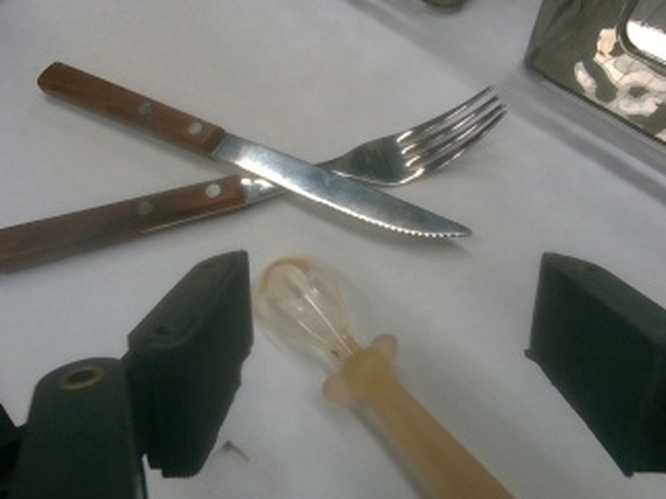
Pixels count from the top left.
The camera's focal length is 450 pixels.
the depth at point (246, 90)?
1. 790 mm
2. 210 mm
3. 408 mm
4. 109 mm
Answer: 2. 210 mm
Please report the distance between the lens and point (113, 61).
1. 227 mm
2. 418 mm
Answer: 1. 227 mm
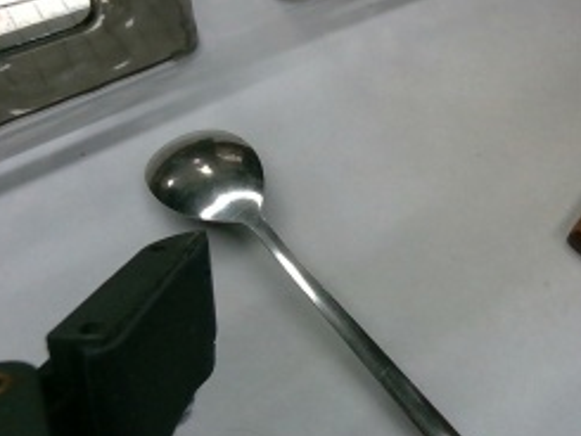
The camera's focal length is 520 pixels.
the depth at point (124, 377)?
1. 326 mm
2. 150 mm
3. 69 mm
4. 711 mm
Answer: 3. 69 mm
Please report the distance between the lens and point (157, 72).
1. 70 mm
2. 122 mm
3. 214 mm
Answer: 3. 214 mm
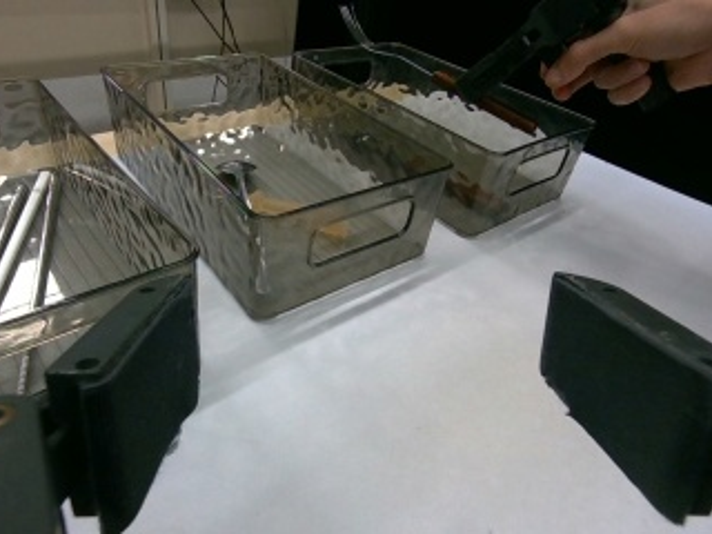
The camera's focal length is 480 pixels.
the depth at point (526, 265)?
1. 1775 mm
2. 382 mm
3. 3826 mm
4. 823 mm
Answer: 2. 382 mm
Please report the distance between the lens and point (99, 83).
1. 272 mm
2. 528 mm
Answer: 2. 528 mm
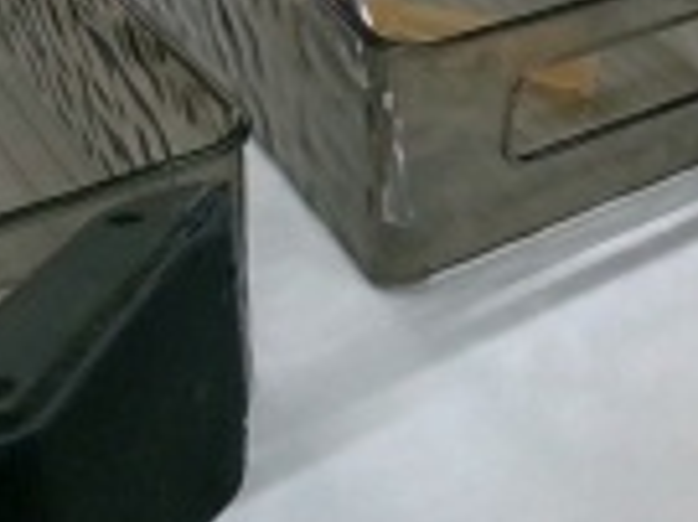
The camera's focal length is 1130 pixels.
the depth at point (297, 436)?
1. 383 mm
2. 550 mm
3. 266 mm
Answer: 3. 266 mm
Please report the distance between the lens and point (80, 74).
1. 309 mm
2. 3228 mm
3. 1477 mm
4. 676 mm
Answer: 1. 309 mm
